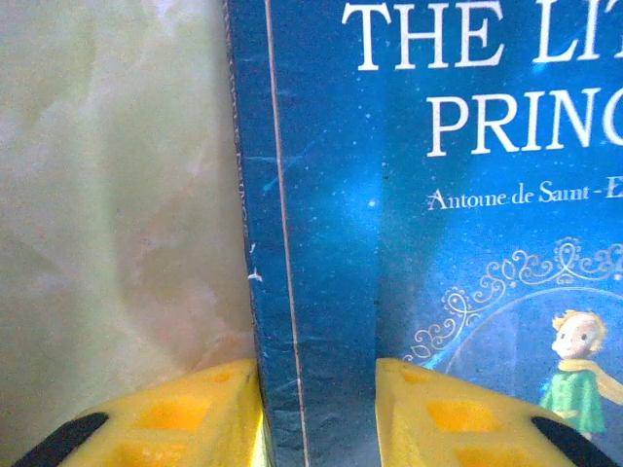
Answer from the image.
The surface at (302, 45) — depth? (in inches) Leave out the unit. 3.0
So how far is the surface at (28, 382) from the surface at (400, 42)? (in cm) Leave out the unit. 10.3
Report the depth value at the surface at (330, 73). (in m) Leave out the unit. 0.077
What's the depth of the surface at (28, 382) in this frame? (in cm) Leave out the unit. 7.7
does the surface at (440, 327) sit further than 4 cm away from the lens Yes.
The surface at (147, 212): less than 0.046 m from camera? No.
